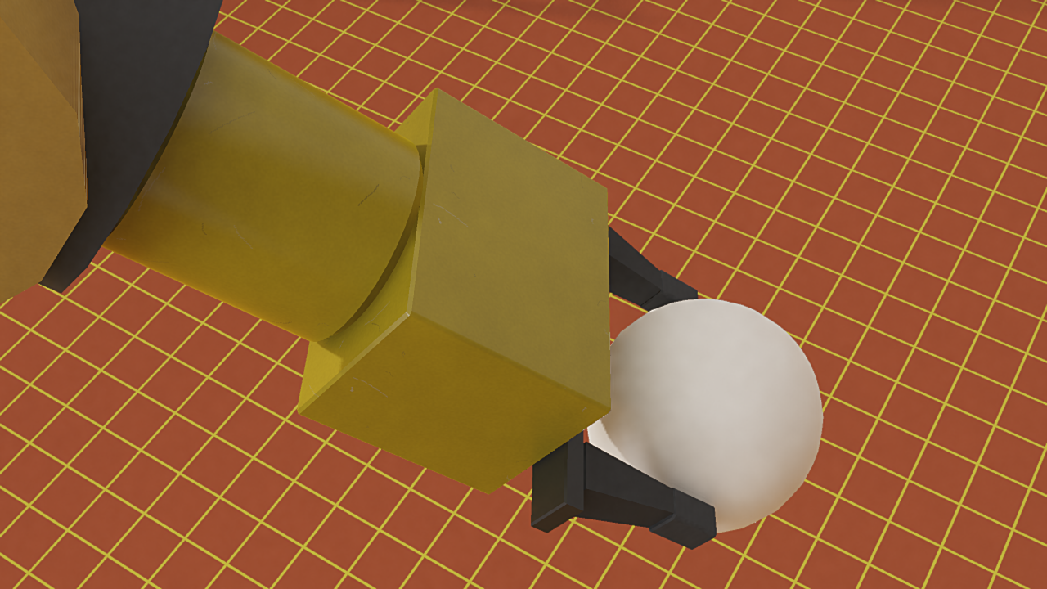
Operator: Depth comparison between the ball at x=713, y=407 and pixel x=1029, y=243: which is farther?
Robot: pixel x=1029, y=243
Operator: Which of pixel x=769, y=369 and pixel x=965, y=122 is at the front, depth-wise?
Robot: pixel x=769, y=369
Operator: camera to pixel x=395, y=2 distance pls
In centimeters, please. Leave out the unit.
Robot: 79.2
